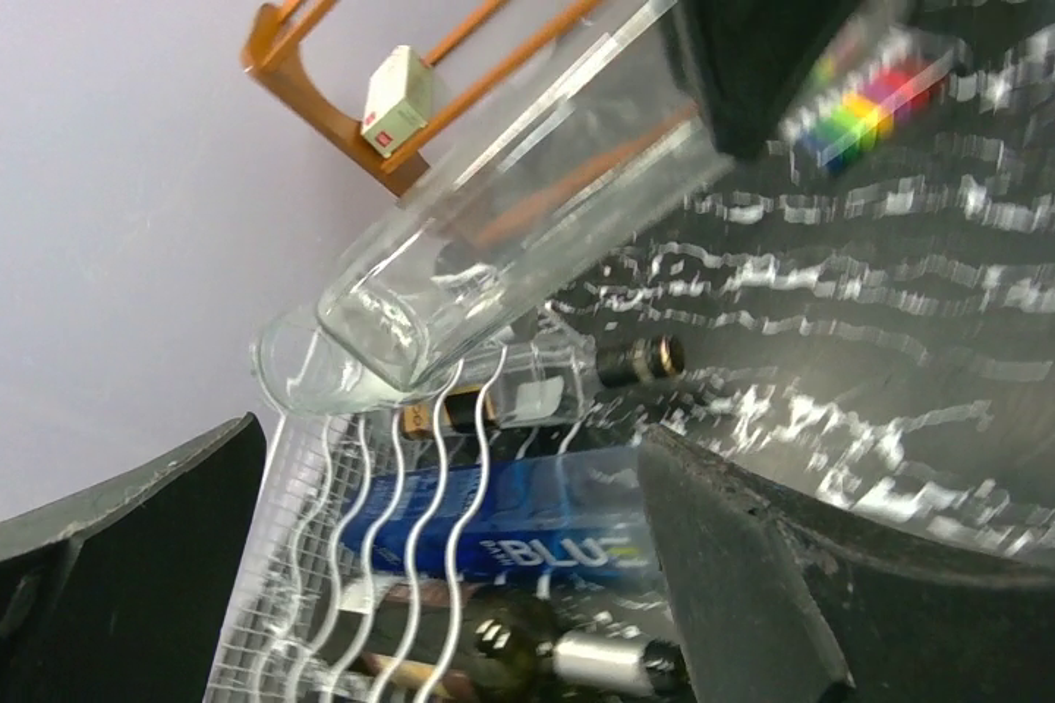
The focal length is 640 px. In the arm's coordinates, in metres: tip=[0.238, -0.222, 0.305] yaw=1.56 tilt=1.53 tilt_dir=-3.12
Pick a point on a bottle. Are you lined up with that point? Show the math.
Bottle: at (525, 659)
Going straight down, the gripper lands at: (819, 648)
Offset right in the image ~ -0.148 m
Offset up in the image ~ 0.006 m
Image right, in the arm's axes = (cos(yaw), sin(yaw)) = (cos(1.56), sin(1.56)) = (0.011, 1.000)
Image up, in the arm's axes = (-sin(yaw), cos(yaw)) = (-1.000, 0.011)
Move = offset right * image right + offset up * image up = -0.148 * (0.011, 1.000) + 0.006 * (-1.000, 0.011) = (-0.008, -0.148) m
Goal = tip + move = (0.238, -0.222) + (-0.008, -0.148) = (0.230, -0.370) m
Length of the move = sqrt((-0.008)**2 + (-0.148)**2) = 0.148 m
Lined up (within 0.02 m)? 0.148 >= 0.02, so no
